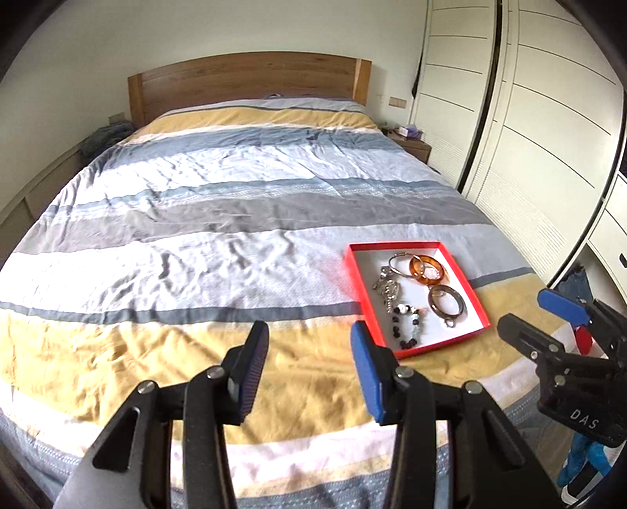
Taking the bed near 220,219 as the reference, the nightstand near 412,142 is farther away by 108.2 centimetres.
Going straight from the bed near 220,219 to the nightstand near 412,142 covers 168.2 centimetres.
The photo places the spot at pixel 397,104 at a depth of 165.6 centimetres.
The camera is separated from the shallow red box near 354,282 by 38.6 centimetres.
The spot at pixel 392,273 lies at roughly 41.3 centimetres from the camera.
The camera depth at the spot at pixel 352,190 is 63.5 centimetres.
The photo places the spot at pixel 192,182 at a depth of 62.3 centimetres.
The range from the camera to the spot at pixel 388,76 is 146.5 centimetres.
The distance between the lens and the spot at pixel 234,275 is 38.8 centimetres.
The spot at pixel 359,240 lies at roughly 46.6 centimetres from the camera.
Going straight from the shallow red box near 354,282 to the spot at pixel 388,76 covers 199.5 centimetres.
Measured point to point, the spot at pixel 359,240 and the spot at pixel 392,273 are 9.6 centimetres apart.
